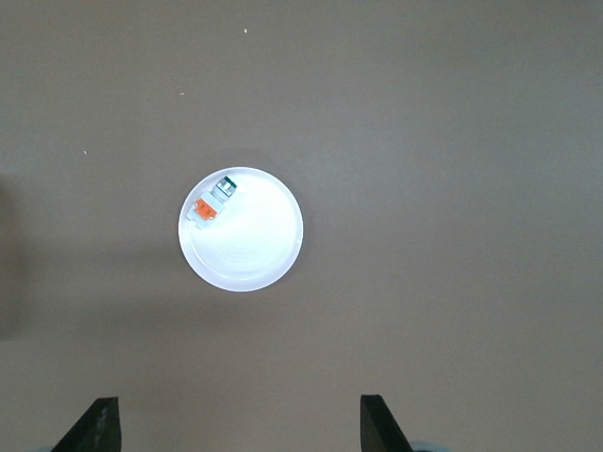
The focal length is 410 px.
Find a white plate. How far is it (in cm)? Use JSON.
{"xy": [256, 259], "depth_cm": 62.4}
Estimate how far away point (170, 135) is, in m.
0.599
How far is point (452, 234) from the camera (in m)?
0.627
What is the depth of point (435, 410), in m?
0.664
